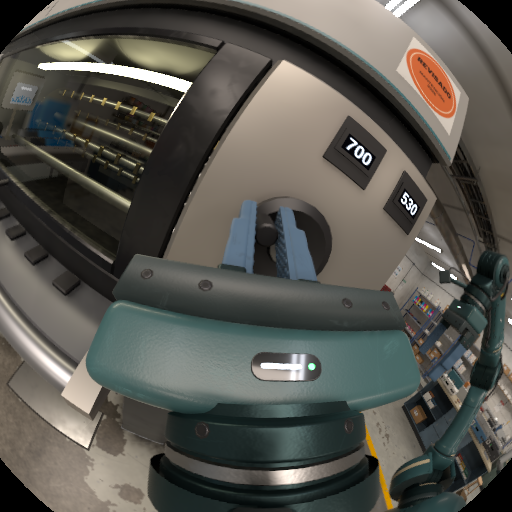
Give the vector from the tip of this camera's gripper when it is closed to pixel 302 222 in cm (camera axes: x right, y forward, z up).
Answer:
(3.3, 1.5, -0.3)

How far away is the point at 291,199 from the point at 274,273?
69 mm

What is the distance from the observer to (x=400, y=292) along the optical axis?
6.121 metres

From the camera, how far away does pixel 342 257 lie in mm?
214

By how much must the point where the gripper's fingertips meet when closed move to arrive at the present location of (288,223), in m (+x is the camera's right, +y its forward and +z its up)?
(0.014, -0.024, -0.011)

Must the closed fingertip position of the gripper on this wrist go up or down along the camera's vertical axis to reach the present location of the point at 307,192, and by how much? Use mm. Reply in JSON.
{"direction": "up", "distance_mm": 32}

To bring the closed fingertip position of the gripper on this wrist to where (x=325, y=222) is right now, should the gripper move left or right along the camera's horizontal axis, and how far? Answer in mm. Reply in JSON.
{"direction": "right", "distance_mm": 55}

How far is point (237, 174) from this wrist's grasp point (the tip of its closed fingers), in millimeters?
61

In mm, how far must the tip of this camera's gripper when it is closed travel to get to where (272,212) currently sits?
11

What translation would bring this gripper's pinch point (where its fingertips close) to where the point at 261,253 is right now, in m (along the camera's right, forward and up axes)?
(-0.003, 0.027, -0.030)

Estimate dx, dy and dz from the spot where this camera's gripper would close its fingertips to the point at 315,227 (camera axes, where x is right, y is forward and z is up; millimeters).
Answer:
(44, 15, -7)

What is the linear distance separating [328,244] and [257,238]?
0.265ft

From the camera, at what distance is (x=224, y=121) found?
0.162 metres

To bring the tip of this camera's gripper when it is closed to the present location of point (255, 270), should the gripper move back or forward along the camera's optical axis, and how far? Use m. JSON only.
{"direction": "forward", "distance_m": 0.028}

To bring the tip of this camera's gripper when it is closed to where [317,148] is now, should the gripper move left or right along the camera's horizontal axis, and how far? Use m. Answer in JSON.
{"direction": "right", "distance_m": 0.054}

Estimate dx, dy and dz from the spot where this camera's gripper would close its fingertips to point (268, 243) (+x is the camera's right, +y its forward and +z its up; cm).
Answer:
(0.1, -2.3, -2.4)

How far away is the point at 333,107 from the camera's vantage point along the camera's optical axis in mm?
151

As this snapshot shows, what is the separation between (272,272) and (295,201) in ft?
0.222

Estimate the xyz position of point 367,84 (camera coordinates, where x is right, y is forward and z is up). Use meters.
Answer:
(0.145, 0.156, 0.223)

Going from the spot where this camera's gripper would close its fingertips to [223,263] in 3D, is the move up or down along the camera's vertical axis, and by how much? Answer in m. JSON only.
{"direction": "down", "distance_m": 0.035}
